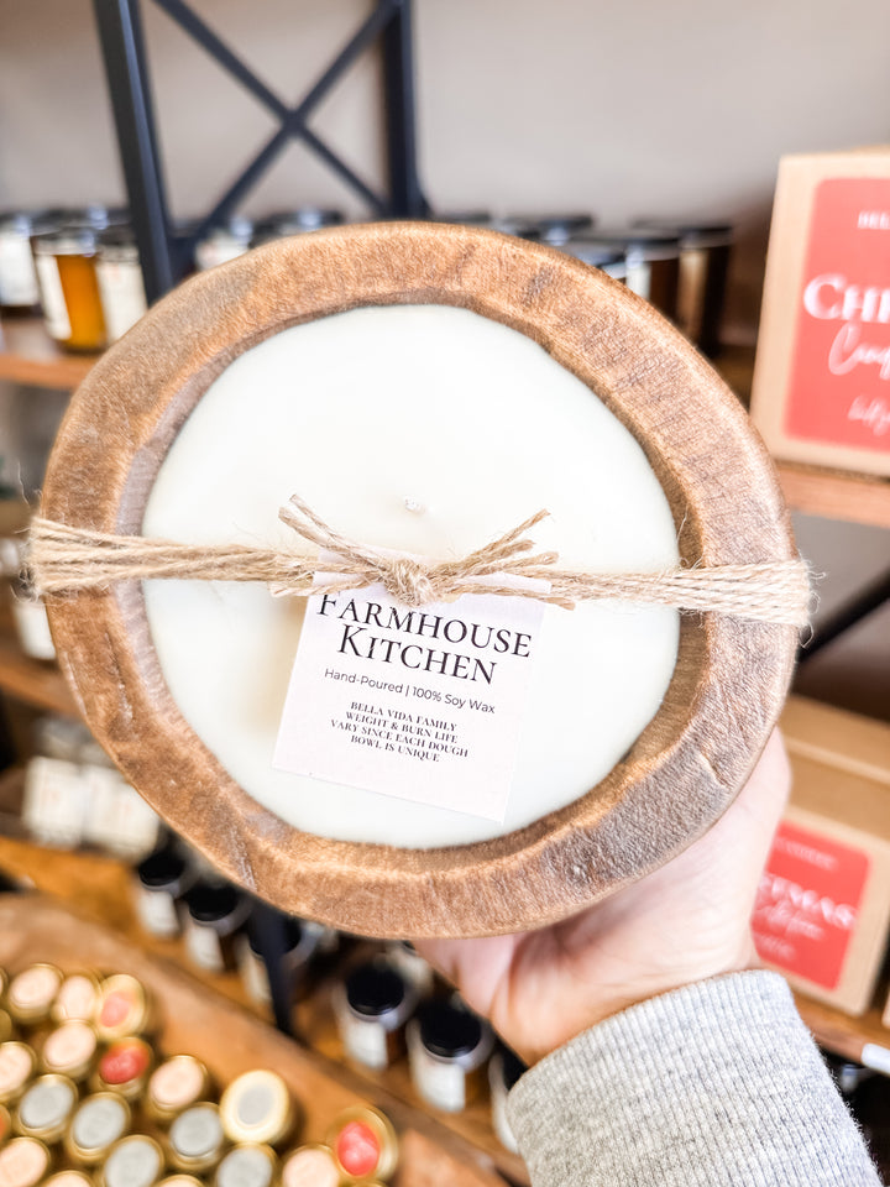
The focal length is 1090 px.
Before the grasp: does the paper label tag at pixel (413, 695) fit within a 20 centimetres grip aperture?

yes

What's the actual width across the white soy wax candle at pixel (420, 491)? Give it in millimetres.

178 millimetres

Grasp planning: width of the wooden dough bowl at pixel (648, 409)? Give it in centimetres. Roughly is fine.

23 centimetres

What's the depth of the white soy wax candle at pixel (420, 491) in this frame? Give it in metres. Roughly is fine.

0.36 metres

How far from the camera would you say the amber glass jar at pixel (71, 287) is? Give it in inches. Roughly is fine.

26 inches

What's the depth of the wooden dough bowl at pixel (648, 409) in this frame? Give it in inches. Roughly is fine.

14 inches

